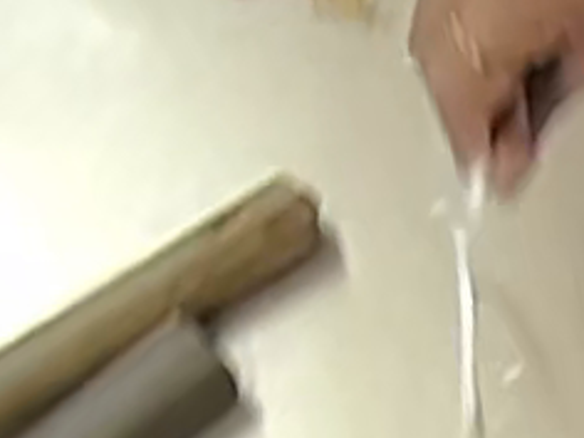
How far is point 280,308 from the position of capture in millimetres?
443

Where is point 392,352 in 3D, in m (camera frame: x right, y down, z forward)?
(0.029, 0.038, 0.428)

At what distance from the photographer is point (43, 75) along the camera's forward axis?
0.513 metres

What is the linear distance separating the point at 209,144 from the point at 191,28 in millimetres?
56

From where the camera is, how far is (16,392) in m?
0.420

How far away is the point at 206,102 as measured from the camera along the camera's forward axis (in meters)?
0.496

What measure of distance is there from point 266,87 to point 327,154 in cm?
3.8

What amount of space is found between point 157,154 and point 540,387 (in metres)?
0.149

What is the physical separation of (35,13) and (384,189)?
0.146 m

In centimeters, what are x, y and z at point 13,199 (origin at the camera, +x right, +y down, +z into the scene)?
(-8.5, -0.6, 47.9)

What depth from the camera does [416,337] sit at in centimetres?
42.8

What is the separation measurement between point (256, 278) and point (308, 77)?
0.291 ft

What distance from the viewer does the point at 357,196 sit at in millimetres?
461

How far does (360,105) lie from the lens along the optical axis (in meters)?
0.484

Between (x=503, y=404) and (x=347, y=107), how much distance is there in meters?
0.122

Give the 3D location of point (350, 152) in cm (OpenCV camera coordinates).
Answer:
(1.8, -2.1, 47.1)

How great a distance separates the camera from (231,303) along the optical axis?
1.429 ft

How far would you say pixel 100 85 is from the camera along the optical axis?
0.505m
